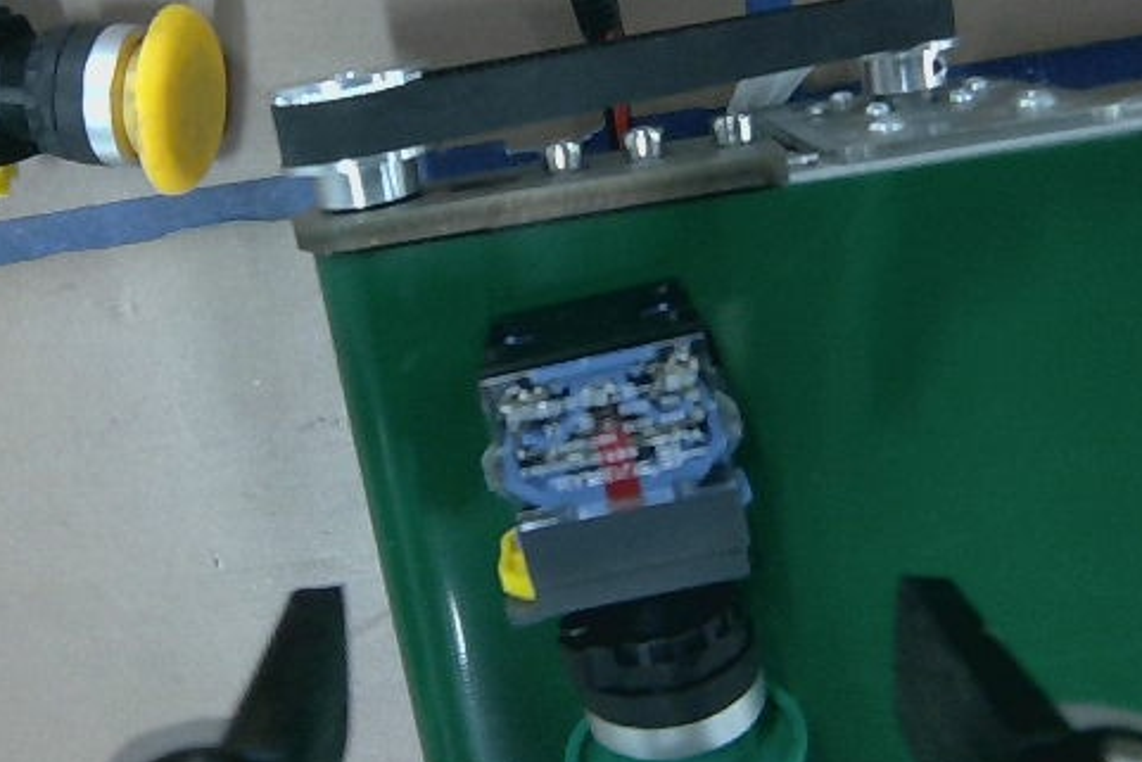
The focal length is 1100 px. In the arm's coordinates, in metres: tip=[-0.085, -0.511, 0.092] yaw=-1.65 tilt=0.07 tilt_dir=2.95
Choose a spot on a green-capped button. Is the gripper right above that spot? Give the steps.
Green-capped button: at (618, 523)
Where the gripper would land: (609, 586)
Error right in the image ≈ 0.001 m
Error up in the image ≈ 0.010 m
Image right, in the arm's axes = (cos(yaw), sin(yaw)) = (cos(-1.65), sin(-1.65)) = (-0.079, -0.997)
Image up, in the arm's axes = (-sin(yaw), cos(yaw)) = (0.997, -0.079)
Move = error right × image right + error up × image up = 0.001 × (-0.079, -0.997) + 0.010 × (0.997, -0.079) = (0.010, -0.002) m
Target = tip + move = (-0.085, -0.511) + (0.010, -0.002) = (-0.075, -0.513) m
Length of the move = √(0.010² + (-0.002)²) = 0.010 m
Lined up (within 0.02 m)? 0.010 < 0.02, so yes
